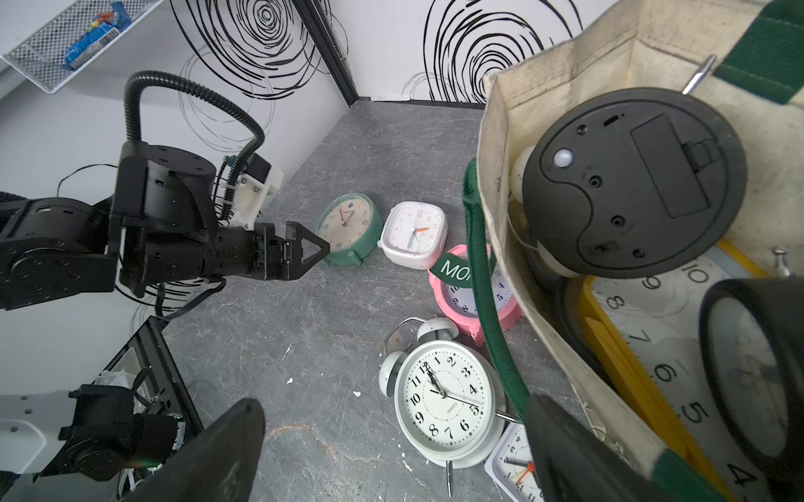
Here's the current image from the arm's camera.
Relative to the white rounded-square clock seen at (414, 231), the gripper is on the left.
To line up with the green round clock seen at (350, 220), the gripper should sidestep left.
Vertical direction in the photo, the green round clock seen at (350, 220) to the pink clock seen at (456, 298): down.
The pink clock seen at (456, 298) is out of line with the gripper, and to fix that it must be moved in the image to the left.
